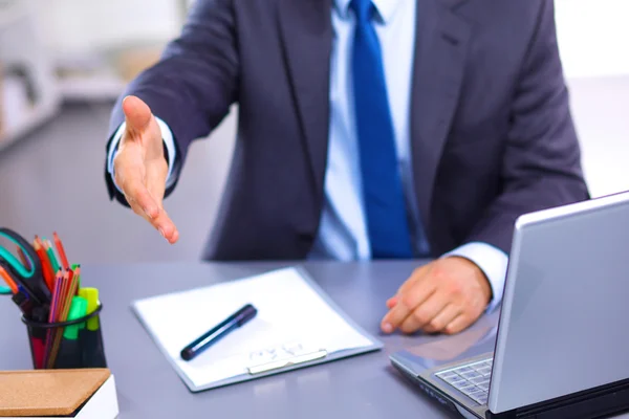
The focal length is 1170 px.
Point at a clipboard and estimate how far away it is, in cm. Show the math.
Pixel: (262, 353)
Opposite edges: (147, 330), (373, 336)
Size in pixels = √((373 − 147)² + (336 − 330)²) = 226 px
True size ≈ 27.7 cm
Depth = focal length × true size / size in pixels = 1170 × 27.7 / 226 = 143.4 cm
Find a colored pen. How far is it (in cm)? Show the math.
Pixel: (219, 331)
Opposite edges: (181, 357), (255, 308)
Size in pixels = √((255 − 181)² + (357 − 308)²) = 89 px
True size ≈ 10.9 cm
Depth = focal length × true size / size in pixels = 1170 × 10.9 / 89 = 143.3 cm
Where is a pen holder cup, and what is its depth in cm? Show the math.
Pixel: (67, 343)
Opposite edges: (30, 345), (102, 340)
Size in pixels = √((102 − 30)² + (345 − 340)²) = 72 px
True size ≈ 8.1 cm
Depth = focal length × true size / size in pixels = 1170 × 8.1 / 72 = 131.6 cm
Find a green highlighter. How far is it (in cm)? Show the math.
Pixel: (92, 332)
Opposite edges: (89, 288), (94, 367)
Size in pixels = √((94 − 89)² + (367 − 288)²) = 79 px
True size ≈ 9.1 cm
Depth = focal length × true size / size in pixels = 1170 × 9.1 / 79 = 134.8 cm
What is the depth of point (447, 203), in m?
1.789
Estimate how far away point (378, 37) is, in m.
1.734
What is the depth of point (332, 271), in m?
1.644
